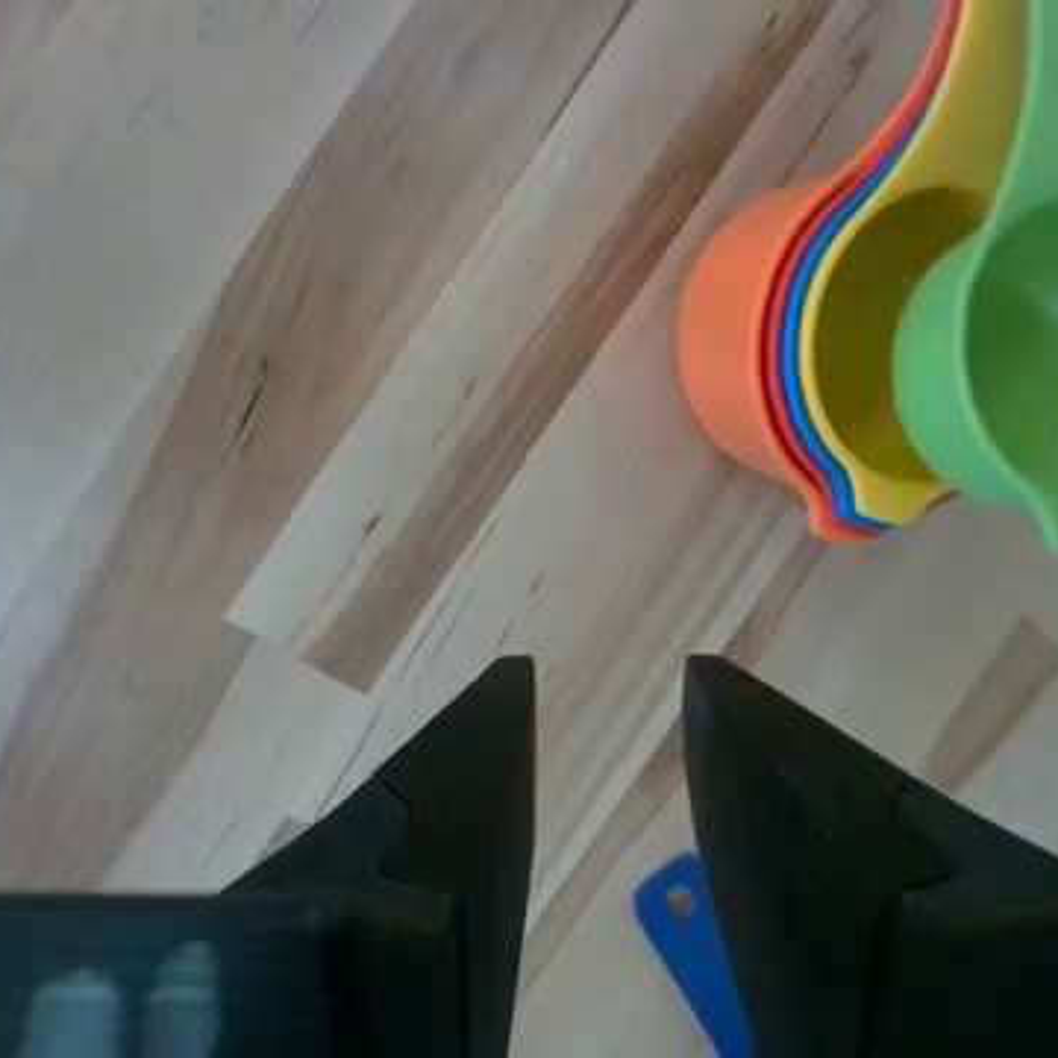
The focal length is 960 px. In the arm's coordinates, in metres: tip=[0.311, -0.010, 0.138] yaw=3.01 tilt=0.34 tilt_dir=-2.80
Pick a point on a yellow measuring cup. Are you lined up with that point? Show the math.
Yellow measuring cup: at (927, 207)
Spot straight below the gripper: (399, 503)
Offset right in the image ~ 0.109 m
Offset up in the image ~ 0.071 m
Image right, in the arm's axes = (cos(yaw), sin(yaw)) = (cos(3.01), sin(3.01)) = (-0.991, 0.131)
Image up, in the arm's axes = (-sin(yaw), cos(yaw)) = (-0.131, -0.991)
Move = offset right * image right + offset up * image up = 0.109 * (-0.991, 0.131) + 0.071 * (-0.131, -0.991) = (-0.117, -0.056) m
New position = tip + move = (0.311, -0.010) + (-0.117, -0.056) = (0.194, -0.066) m
Length of the move = sqrt((-0.117)**2 + (-0.056)**2) = 0.130 m
Lined up (within 0.02 m)? 0.130 >= 0.02, so no
